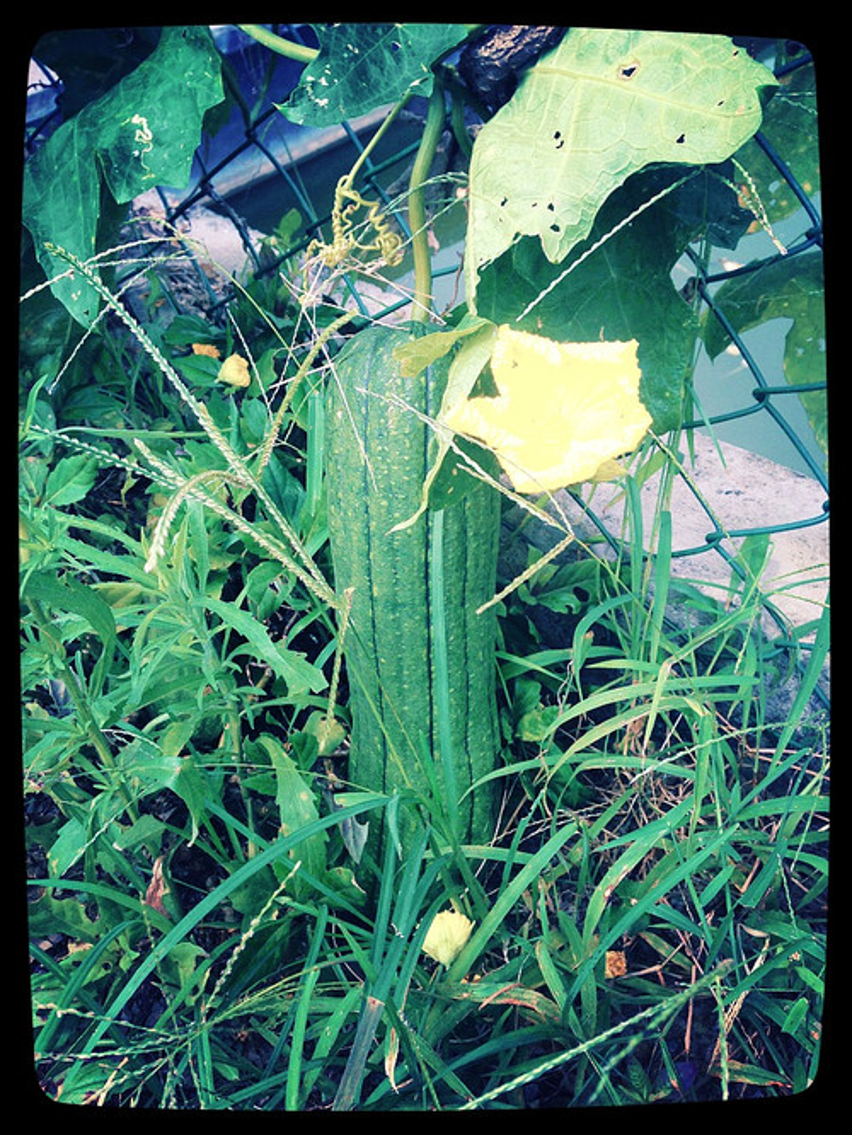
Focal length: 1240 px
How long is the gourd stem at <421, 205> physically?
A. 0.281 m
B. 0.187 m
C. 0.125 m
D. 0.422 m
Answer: C
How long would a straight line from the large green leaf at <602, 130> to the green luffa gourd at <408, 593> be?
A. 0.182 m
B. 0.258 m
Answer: B
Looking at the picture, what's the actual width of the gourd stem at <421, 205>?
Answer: 0.008 m.
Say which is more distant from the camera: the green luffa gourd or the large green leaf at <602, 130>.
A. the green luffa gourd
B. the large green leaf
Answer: A
